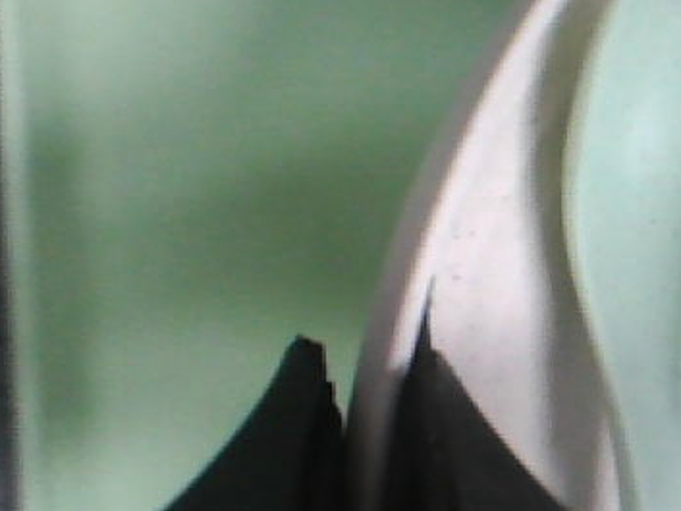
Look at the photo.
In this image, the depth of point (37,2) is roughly 183 mm.
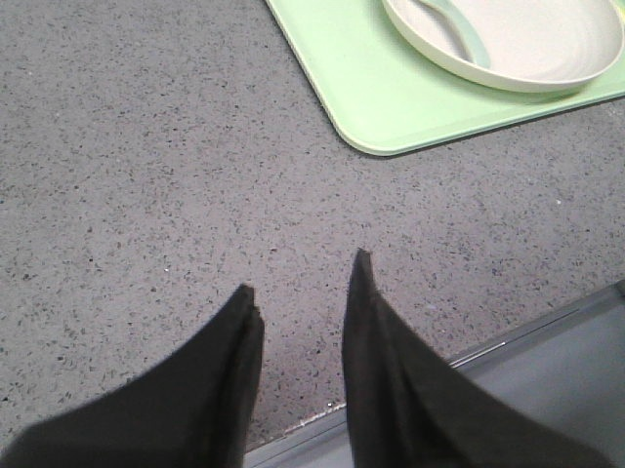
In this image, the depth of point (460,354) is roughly 275 mm.
